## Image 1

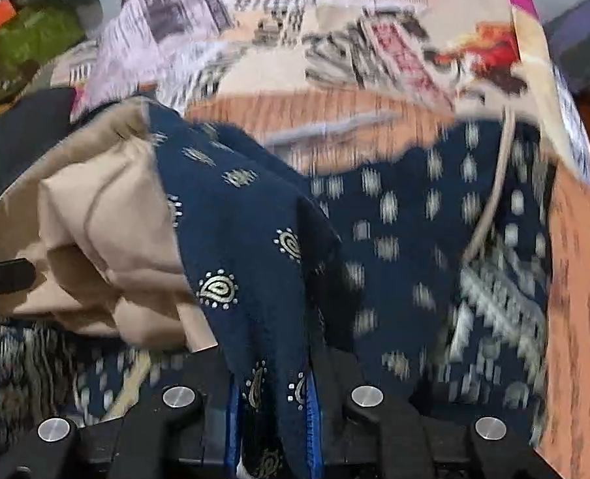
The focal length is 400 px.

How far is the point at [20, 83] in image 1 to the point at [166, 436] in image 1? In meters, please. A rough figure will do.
1.77 m.
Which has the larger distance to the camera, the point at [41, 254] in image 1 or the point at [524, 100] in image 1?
The point at [524, 100] in image 1.
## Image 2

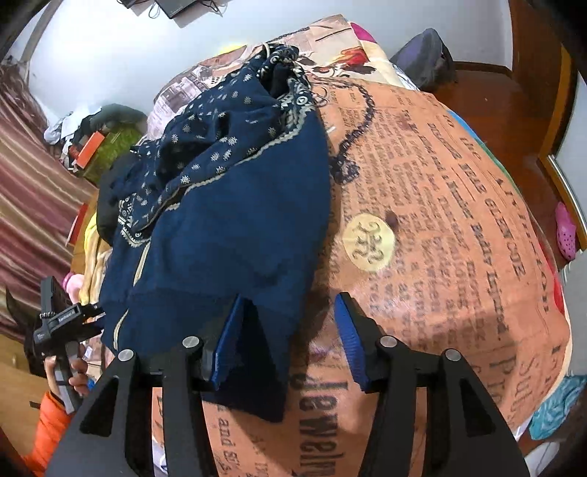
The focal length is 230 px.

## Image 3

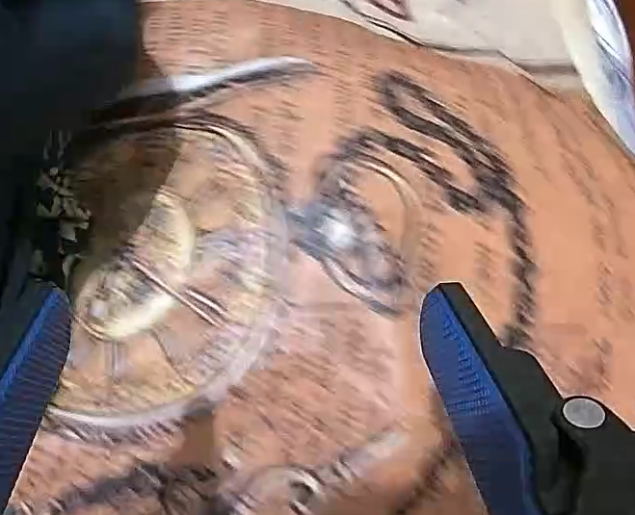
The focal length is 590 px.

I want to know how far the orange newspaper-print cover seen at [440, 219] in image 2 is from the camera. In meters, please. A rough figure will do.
0.12 m.
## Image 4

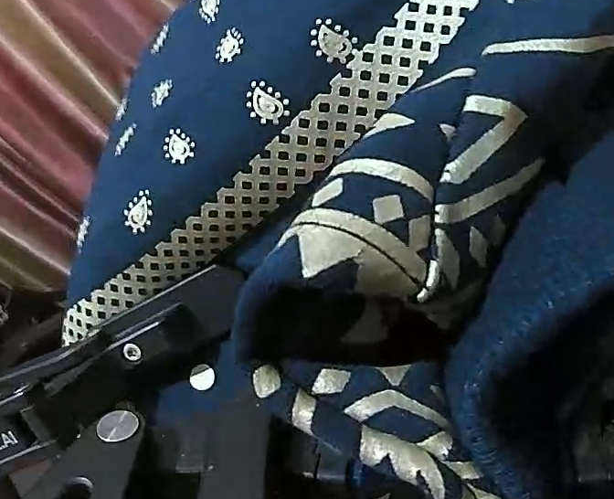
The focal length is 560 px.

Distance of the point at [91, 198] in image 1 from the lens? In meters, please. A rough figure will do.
0.15 m.
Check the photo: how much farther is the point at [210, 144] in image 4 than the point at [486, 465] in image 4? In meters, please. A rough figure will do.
0.06 m.
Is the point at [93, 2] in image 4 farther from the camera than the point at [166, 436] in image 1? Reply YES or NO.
YES.
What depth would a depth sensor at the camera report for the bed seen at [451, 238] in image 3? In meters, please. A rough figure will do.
0.21 m.
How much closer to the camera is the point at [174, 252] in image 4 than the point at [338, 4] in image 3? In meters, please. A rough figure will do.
0.17 m.
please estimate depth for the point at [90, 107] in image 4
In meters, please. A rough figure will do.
1.51 m.
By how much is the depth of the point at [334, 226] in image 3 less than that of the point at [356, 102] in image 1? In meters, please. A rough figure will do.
0.12 m.
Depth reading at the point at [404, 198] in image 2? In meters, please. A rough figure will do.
0.14 m.
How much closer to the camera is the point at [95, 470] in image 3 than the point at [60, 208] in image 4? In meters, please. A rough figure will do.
1.38 m.
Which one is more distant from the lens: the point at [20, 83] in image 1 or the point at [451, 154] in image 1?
The point at [20, 83] in image 1.
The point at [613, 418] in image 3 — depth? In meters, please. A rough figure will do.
0.08 m.
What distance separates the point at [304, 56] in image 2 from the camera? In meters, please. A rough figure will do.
0.46 m.
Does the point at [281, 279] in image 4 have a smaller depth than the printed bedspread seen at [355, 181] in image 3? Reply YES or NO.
YES.
